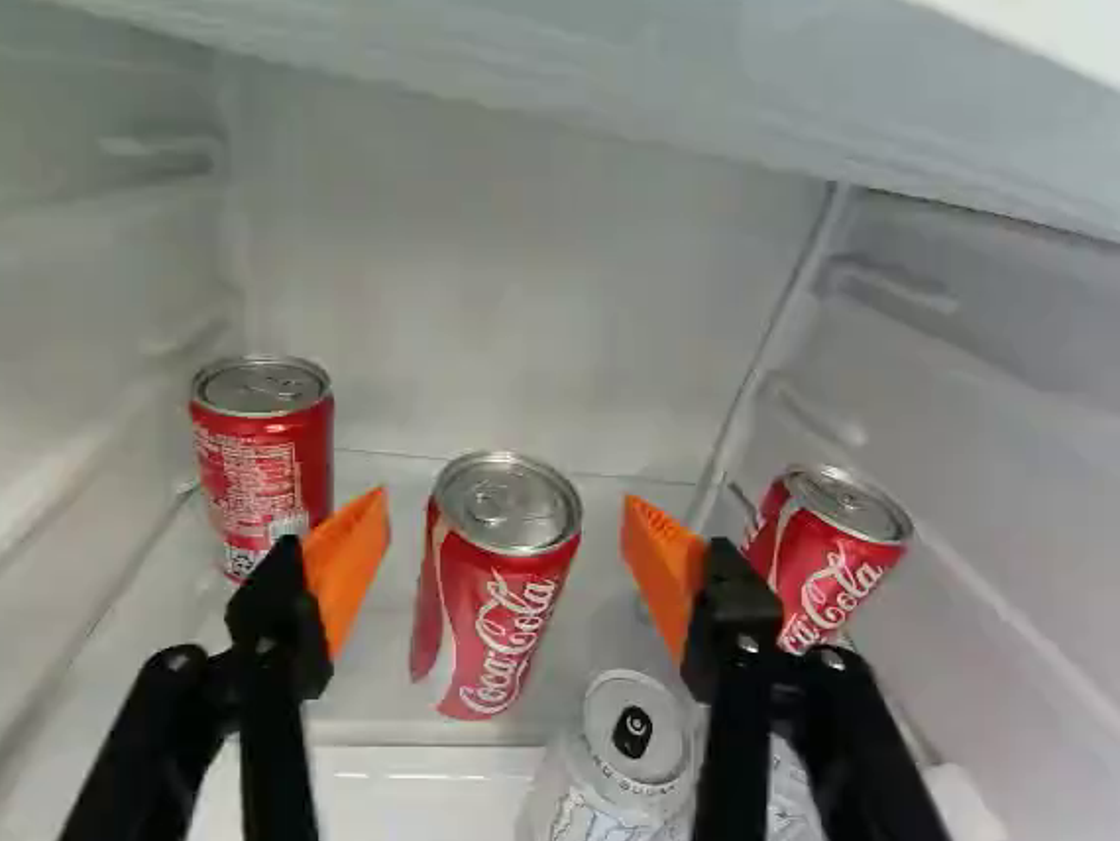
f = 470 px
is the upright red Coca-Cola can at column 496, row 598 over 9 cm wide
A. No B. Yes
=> A
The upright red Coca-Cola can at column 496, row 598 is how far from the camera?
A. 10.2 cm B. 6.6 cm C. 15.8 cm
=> C
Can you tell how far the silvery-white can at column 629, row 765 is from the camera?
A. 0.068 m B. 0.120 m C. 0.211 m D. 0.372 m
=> C
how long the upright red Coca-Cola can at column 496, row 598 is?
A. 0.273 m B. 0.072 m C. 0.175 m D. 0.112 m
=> D
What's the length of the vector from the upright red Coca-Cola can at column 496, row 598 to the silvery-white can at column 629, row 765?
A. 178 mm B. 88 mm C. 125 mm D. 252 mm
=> C
